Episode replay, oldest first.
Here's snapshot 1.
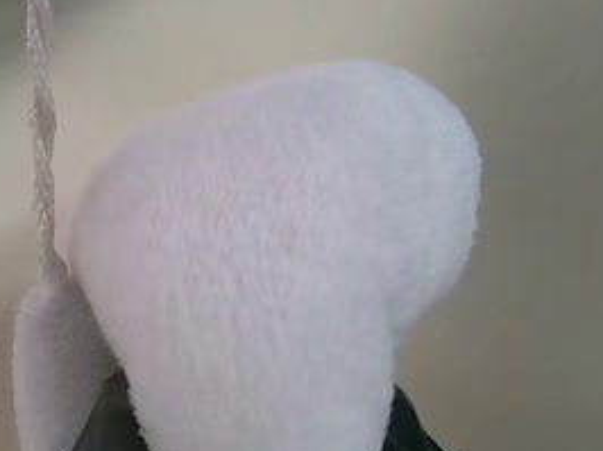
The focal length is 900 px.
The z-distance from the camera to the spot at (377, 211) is 7.4 centimetres.
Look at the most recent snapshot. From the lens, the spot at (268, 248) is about 6.7 centimetres away.
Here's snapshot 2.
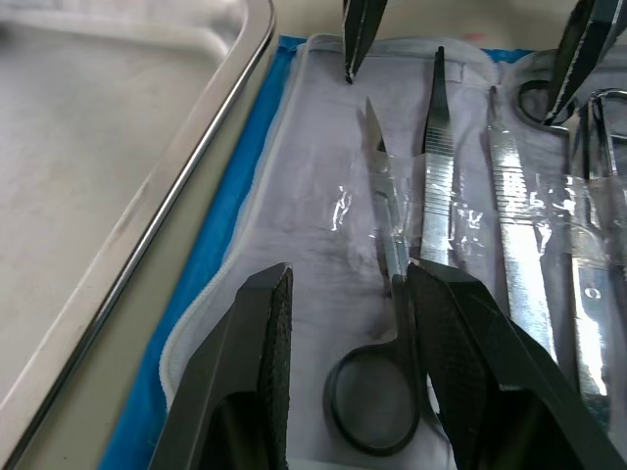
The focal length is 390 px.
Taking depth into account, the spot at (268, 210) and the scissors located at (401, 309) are 5.5 centimetres apart.
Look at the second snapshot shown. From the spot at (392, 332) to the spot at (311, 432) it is 3.3 centimetres.
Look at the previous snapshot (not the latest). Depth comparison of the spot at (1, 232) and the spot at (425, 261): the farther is the spot at (1, 232).
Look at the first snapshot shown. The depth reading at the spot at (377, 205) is 7.4 centimetres.
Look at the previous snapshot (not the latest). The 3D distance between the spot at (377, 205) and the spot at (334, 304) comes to 1.1 centimetres.
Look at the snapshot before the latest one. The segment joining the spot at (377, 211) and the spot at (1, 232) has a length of 8.1 centimetres.
